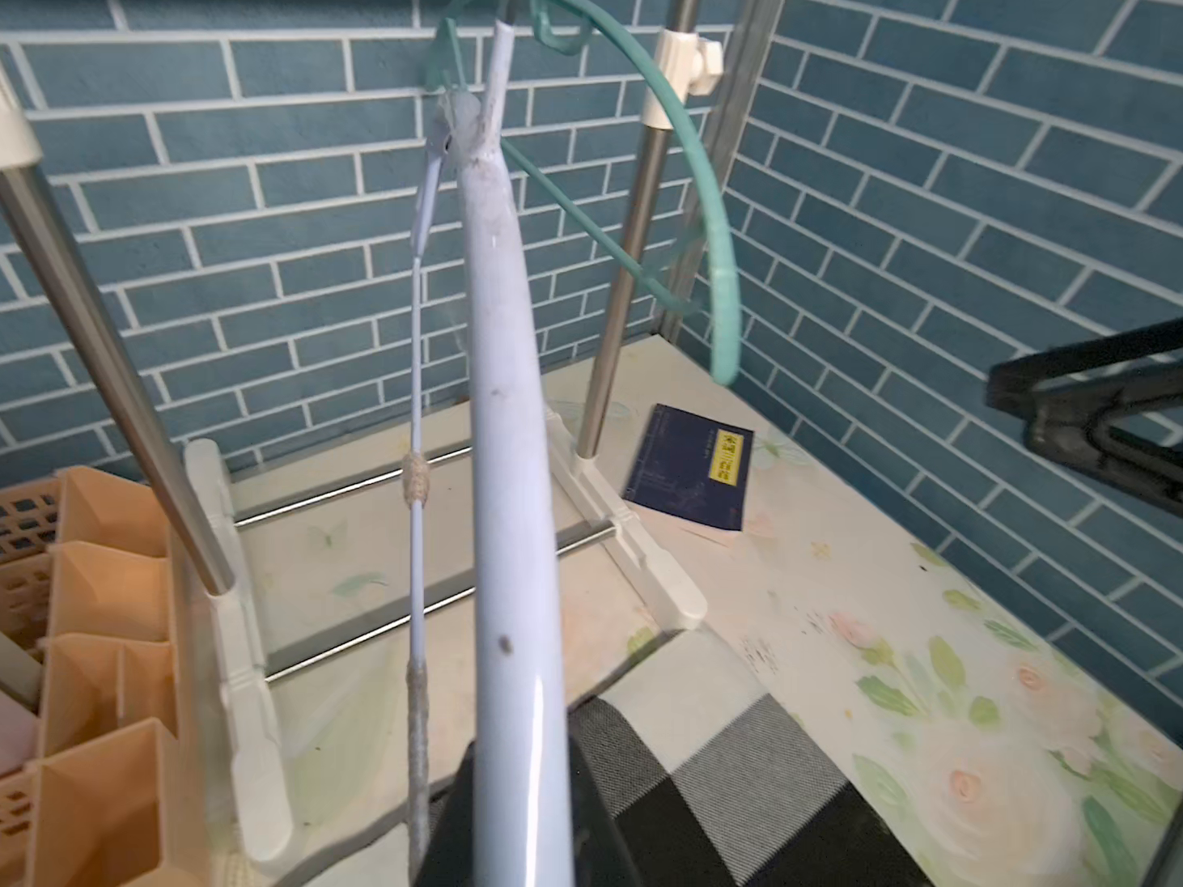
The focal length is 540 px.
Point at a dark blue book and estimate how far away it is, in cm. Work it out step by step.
Pixel: (694, 453)
Edges: (638, 451), (746, 482)
Apparent span = sqrt((746 - 638)**2 + (482 - 451)**2) = 112 px
Real span ~ 13.3 cm
Depth = focal length * real span / apparent span = 540 * 13.3 / 112 = 64.1 cm
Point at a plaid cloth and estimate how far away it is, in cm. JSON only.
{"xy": [731, 804], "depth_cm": 41.2}
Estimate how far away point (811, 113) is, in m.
0.631
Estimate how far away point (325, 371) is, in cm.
61.0
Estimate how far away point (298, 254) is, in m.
0.514
